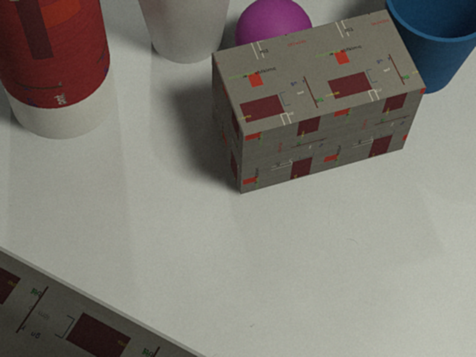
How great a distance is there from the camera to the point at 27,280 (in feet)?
4.835

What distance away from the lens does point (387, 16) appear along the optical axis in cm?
55.8

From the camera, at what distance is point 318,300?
54.8cm

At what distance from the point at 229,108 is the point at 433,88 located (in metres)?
0.170

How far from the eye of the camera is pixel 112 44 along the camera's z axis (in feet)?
2.102

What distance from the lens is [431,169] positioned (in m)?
0.595

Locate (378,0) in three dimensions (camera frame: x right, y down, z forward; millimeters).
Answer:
(110, -139, 666)

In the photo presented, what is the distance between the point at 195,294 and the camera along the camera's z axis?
0.549 meters

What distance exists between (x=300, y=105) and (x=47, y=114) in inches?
6.84

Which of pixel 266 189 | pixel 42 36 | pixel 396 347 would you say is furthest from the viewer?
pixel 266 189

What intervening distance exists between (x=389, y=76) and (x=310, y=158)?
0.077 metres

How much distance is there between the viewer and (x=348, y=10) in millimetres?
660

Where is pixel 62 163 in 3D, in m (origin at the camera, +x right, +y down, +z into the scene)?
(-0.122, -0.011, 0.592)

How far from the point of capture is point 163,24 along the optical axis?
0.586 m

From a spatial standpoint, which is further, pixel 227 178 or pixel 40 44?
pixel 227 178

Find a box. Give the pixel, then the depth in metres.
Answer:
(314, 100), 0.526 metres

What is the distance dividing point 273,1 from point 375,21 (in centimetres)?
7.8

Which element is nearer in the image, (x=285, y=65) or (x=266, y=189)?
(x=285, y=65)
